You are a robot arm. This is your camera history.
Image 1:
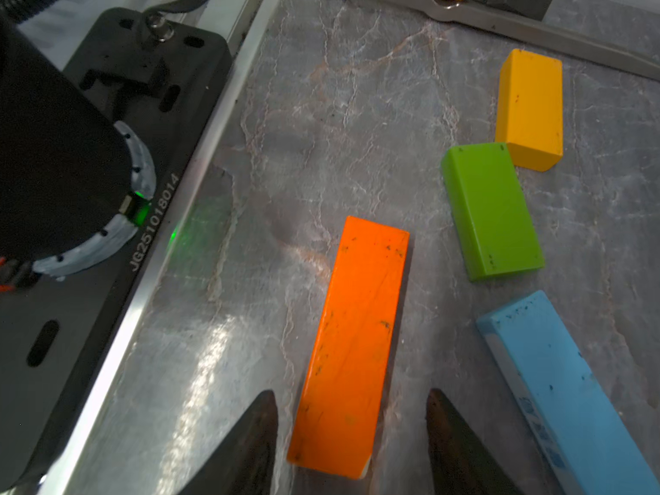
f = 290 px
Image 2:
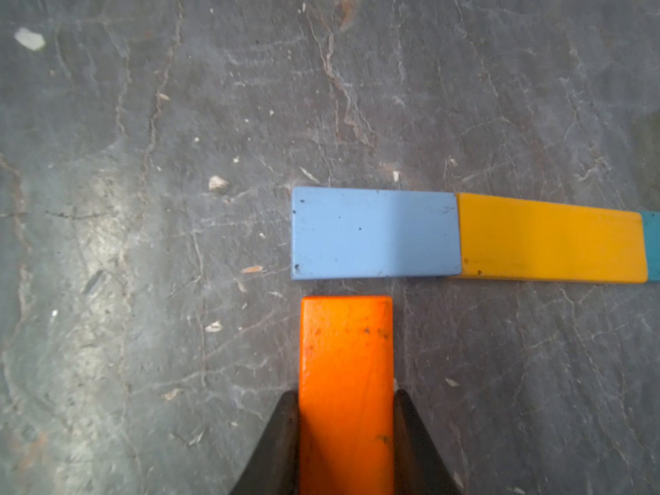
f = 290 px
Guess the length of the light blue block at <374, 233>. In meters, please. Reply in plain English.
At its longest, the light blue block at <374, 233> measures roughly 0.059 m.
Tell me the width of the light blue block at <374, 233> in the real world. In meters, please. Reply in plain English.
For the light blue block at <374, 233>, the width is 0.028 m.
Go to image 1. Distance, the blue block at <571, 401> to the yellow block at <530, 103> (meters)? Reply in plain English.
The actual distance between the blue block at <571, 401> and the yellow block at <530, 103> is close to 0.133 m.
